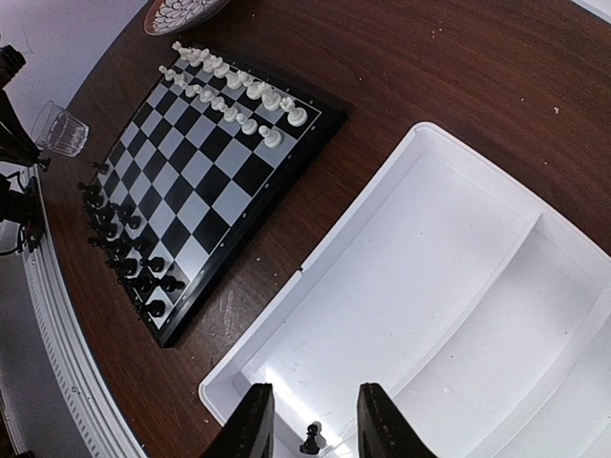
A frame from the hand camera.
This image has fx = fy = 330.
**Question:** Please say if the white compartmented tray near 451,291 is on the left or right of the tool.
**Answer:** right

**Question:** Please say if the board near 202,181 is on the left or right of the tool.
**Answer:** left

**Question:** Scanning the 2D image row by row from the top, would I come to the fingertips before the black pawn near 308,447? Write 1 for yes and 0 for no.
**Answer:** 1

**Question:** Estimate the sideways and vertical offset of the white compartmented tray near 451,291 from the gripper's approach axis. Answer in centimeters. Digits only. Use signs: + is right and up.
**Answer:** [9.8, -4.0]

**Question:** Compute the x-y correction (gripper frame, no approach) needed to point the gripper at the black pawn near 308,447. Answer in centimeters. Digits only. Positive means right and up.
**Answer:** [-0.3, -15.3]

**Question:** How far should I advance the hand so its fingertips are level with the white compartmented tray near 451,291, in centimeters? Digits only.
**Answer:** 11.4

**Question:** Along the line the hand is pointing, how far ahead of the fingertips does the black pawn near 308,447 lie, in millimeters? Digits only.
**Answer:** 61

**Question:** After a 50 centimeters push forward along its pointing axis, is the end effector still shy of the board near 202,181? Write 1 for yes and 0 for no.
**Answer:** 0

